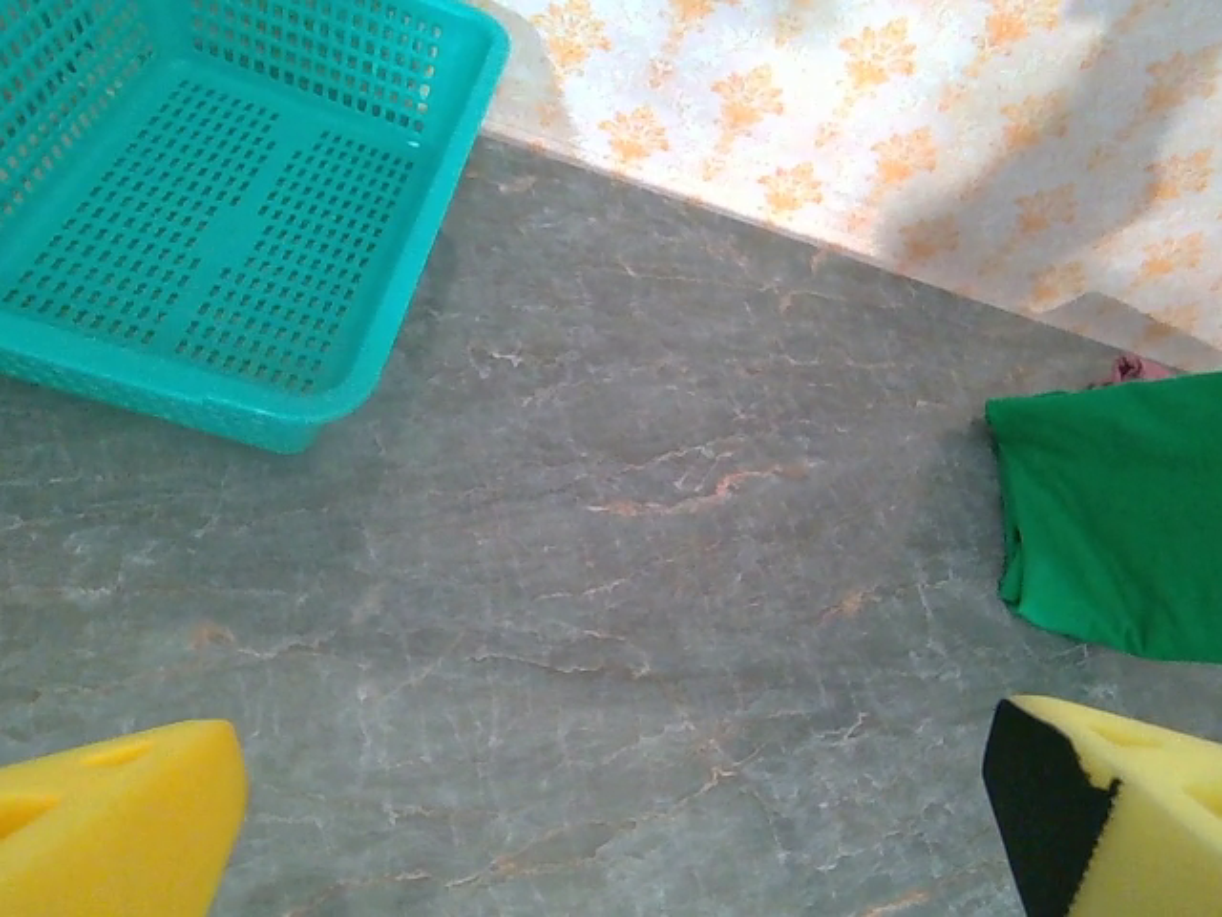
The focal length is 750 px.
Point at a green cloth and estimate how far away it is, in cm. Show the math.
Position in the image: (1110, 469)
Edge pixels: (1103, 388), (1103, 642)
Span in pixels = 642 − 388 = 254 px
True span ≈ 18.2 cm
Depth = focal length × true span ÷ span in pixels = 750 × 18.2 ÷ 254 = 53.7 cm
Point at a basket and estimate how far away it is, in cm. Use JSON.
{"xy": [231, 170], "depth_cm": 49.9}
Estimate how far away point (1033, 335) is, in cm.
71.8
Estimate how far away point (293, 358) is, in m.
0.445
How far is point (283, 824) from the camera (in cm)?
33.4
